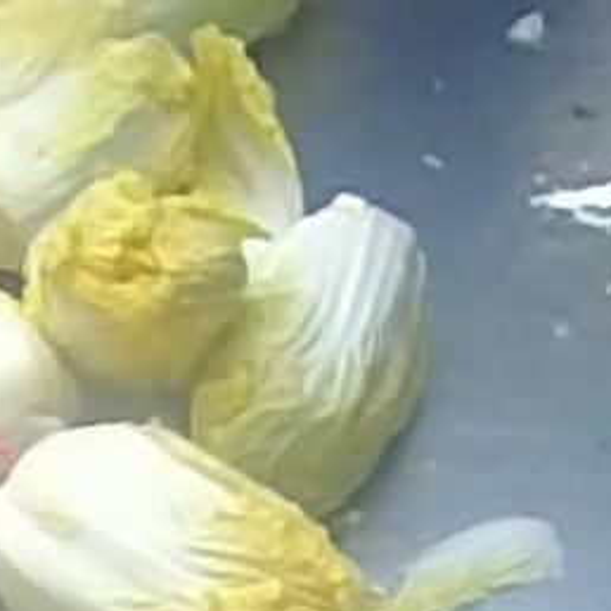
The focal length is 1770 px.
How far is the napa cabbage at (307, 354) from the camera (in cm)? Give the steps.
Endpoints: (372, 203), (272, 488)
Actual span ≈ 11.4 cm
Span in the image = sqrt((372 - 272)^2 + (488 - 203)^2) = 302 px
Depth = focal length * actual span / span in the image = 1770 * 11.4 / 302 = 66.8 cm
